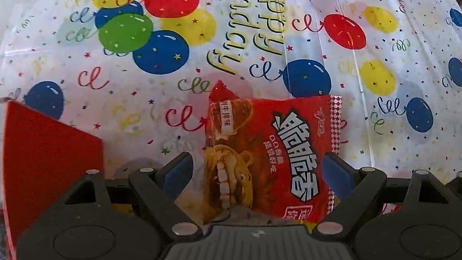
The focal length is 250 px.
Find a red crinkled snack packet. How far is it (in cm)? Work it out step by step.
Pixel: (266, 148)
Endpoints: (267, 214), (274, 100)
Size in the image = √((274 - 267)² + (214 - 100)²) = 114 px
Physical size ≈ 7.6 cm
Distance = focal length × physical size / size in the image = 250 × 7.6 / 114 = 16.7 cm
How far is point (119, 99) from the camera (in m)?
0.175
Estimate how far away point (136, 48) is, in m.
0.191
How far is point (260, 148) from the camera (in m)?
0.156
